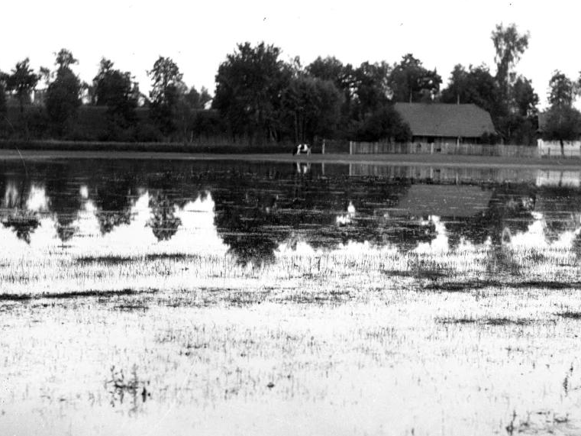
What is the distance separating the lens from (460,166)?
6813 centimetres

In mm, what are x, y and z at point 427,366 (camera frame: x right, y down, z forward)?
(1361, 1475, 9636)

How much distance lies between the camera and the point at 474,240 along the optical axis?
20165mm

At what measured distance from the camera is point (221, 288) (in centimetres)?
1395

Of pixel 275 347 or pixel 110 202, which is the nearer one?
pixel 275 347

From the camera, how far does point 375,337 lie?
35.7ft

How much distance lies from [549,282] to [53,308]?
7368mm

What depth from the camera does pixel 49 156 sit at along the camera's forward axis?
71.6m

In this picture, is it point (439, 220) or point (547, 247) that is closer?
point (547, 247)

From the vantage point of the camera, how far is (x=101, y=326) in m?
11.2

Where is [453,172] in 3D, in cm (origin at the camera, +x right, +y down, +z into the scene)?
(964, -272, 5776)

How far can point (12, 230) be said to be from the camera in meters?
20.5

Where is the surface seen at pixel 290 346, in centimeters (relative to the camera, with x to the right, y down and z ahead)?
(0, 136, 1039)

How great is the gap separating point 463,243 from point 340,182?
22.2 m

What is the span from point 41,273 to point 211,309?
12.2ft

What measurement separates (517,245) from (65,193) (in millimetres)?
17274

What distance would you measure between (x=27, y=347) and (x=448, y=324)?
4.80 meters

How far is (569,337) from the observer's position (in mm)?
11050

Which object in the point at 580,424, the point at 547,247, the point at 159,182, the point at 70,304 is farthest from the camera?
the point at 159,182

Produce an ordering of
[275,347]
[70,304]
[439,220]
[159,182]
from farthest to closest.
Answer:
[159,182]
[439,220]
[70,304]
[275,347]

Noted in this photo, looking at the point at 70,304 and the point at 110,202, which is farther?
the point at 110,202

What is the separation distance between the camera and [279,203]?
29441 millimetres

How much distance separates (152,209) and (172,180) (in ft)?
49.8
